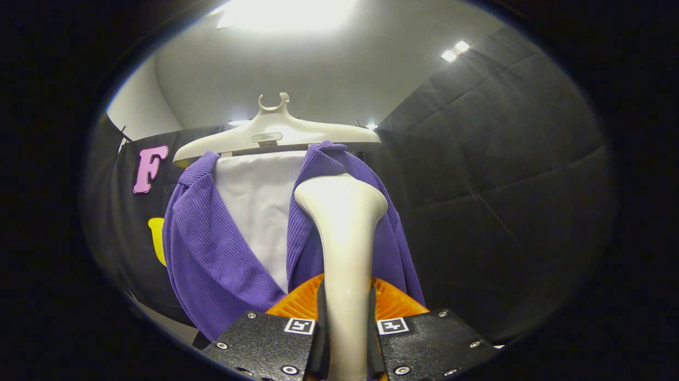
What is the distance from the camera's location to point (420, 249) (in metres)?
0.663

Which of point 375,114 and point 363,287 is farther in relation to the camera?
point 375,114

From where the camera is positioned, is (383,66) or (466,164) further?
(383,66)

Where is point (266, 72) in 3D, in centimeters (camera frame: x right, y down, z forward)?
(-87.7, -160.5, 153.0)

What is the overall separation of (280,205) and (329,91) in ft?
8.188

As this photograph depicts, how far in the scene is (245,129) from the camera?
0.257m

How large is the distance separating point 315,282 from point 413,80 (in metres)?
2.720

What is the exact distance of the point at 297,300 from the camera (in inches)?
3.30

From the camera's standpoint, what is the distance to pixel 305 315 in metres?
0.071

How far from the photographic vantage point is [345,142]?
0.984ft

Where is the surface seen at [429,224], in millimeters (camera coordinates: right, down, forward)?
(358, 156, 638)

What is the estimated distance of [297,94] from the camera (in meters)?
2.108

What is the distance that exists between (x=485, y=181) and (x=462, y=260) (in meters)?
0.315

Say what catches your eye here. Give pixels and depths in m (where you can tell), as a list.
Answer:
- steamer (344, 233)
- purple garment (209, 249): 0.145 m

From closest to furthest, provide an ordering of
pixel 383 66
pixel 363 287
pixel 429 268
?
pixel 363 287, pixel 429 268, pixel 383 66

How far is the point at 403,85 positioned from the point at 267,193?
2674 mm

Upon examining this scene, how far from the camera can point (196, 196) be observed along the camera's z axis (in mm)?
163

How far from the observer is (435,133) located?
2.066 feet
